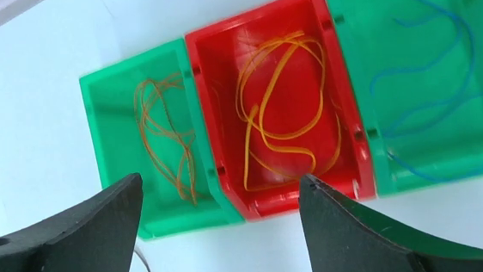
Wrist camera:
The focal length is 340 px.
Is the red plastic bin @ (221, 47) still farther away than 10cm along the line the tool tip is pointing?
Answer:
Yes.
